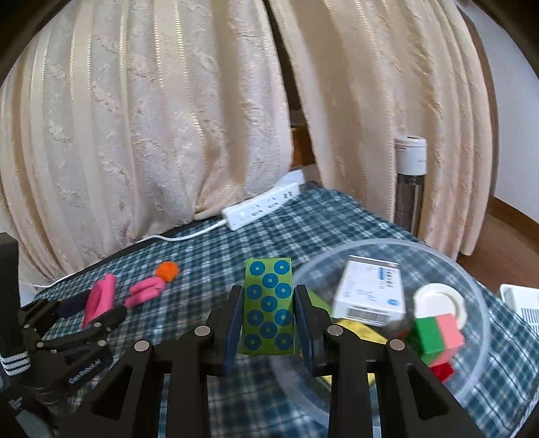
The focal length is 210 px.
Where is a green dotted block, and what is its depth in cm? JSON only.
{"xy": [268, 305], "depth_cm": 11.4}
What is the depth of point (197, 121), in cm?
39.4
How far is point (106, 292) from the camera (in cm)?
15.5
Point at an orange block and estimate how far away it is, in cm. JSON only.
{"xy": [167, 271], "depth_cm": 32.1}
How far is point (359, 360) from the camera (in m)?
0.059
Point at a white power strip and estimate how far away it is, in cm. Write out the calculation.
Pixel: (238, 215)
Opposite edges: (258, 195), (267, 214)
Apparent size = √((267 - 258)² + (214 - 195)²) = 21 px
Real size ≈ 4.6 cm
Depth = focal length · real size / apparent size = 210 · 4.6 / 21 = 46.0 cm
